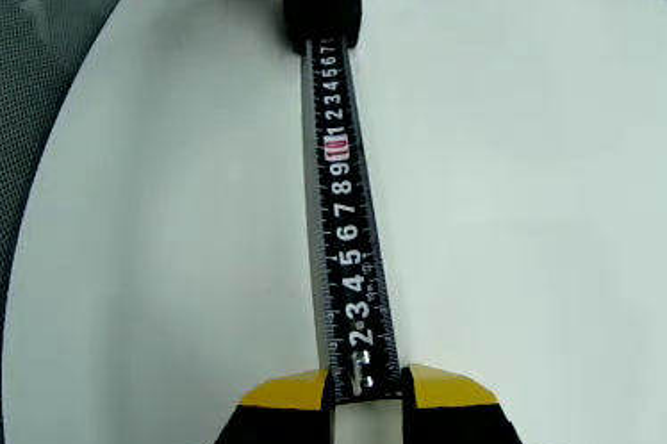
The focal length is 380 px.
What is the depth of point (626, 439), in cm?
10.3
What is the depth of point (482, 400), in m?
0.08
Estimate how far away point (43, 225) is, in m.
0.16
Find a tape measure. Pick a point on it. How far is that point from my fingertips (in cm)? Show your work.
Where the fingertips would meet: at (369, 366), depth ≈ 12.5 cm
Tape measure: at (355, 321), depth ≈ 12.7 cm
Ahead = object depth − fingertip depth = 12.7 − 12.5 = 0.2 cm
Right of the fingertips ≈ -0.5 cm
Down from the fingertips ≈ -1.7 cm
Total distance = √(ahead² + right² + down²) = √(0.2² + (-0.5)² + (-1.7)²) = 1.8 cm
